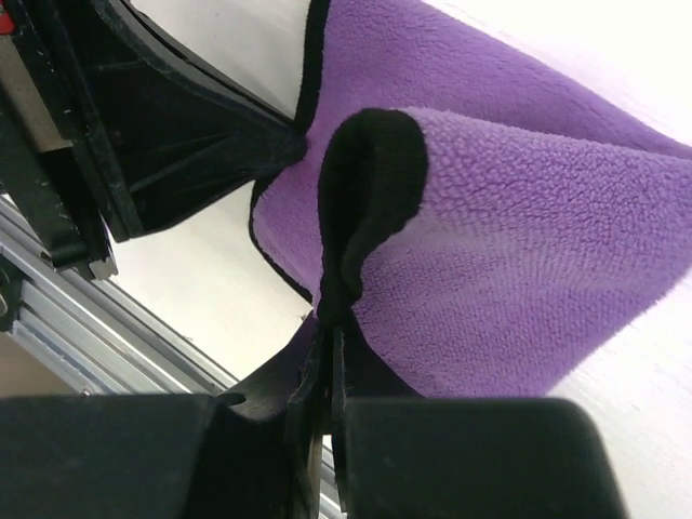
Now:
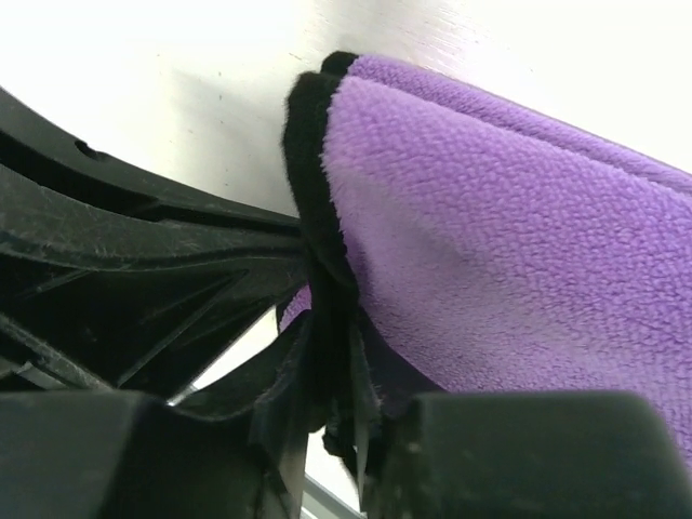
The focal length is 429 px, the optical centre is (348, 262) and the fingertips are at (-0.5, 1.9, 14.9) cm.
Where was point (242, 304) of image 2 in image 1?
[230, 168]
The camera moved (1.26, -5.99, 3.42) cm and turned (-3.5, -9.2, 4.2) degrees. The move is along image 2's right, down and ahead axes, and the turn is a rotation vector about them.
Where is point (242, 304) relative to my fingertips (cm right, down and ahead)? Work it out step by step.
Match in image 1: (230, 168)
Lens distortion: small
Corrected for the turn = (230, 168) rotated by (3.5, 9.2, -4.2) degrees = (293, 150)
Shift in y = 150 - 304 = -154 px
Pixels from centre = 150 - 262 = -112 px
Depth = (focal length * move down - pixels from centre * move ahead) / shift = (429 * (-5.99) - (-112) * 3.42) / (-154) = (-2569.71 - (-383.04)) / (-154) = -2186.67 / (-154) = 14.2 cm
Right of the camera = (x - centre x) * depth / focal length = (242 - 348) * 14.2 / 429 = -3.5 cm
Down from the camera = (y - centre y) * depth / focal length = (304 - 262) * 14.2 / 429 = 1.4 cm
From the fingertips = (right, down, depth) - fingertips = (-3.5, 1.4, 14.2) - (-0.5, 1.9, 14.9) = (-3.0, -0.5, -0.7) cm
Between the fingers? maybe
